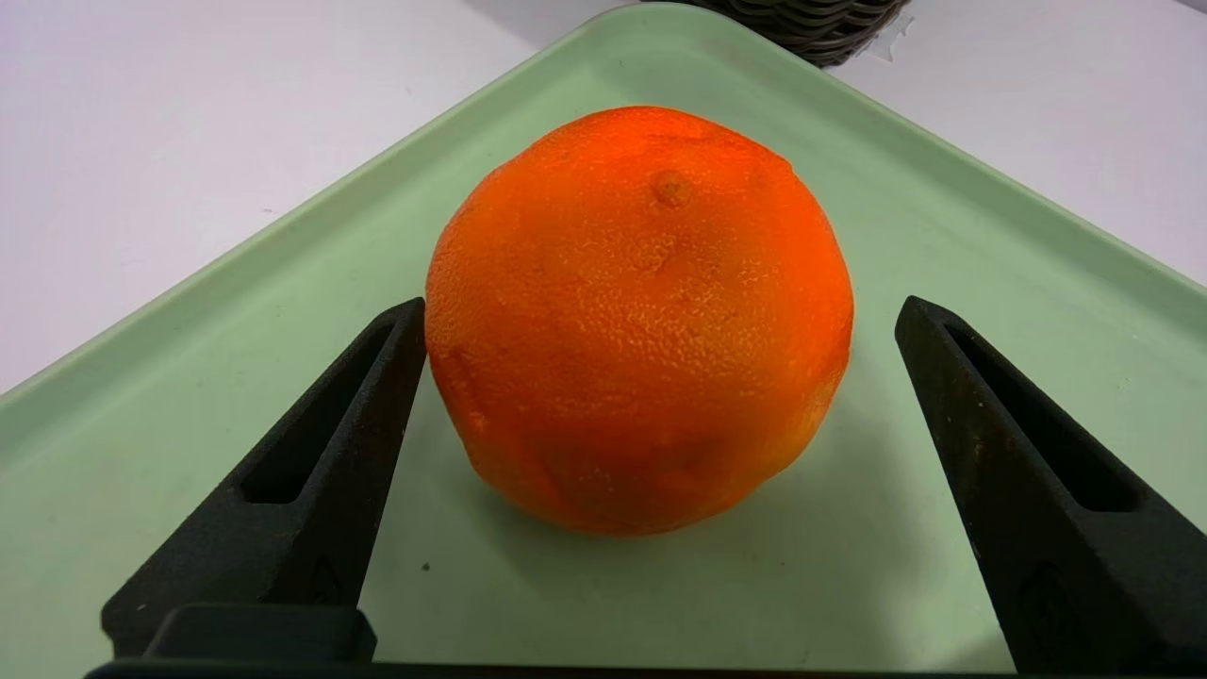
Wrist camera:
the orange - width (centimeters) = 6.3
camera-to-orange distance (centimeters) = 8.3
